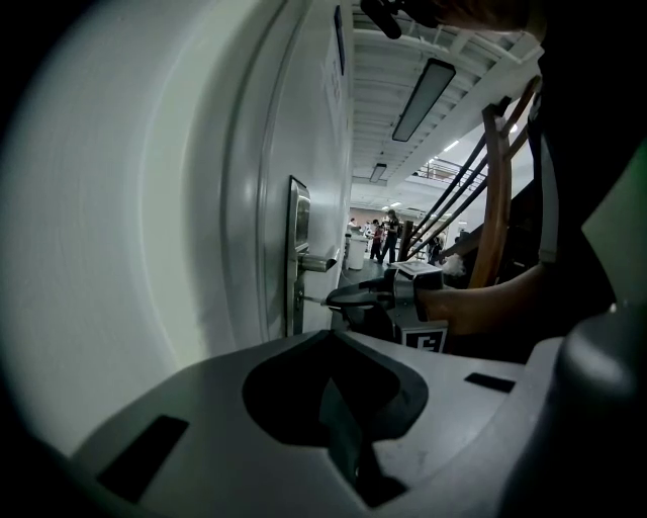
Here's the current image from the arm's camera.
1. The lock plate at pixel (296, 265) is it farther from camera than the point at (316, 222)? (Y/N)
N
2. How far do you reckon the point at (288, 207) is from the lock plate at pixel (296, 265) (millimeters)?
They're about 85 mm apart.
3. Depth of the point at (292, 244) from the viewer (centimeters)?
About 21.7 cm.
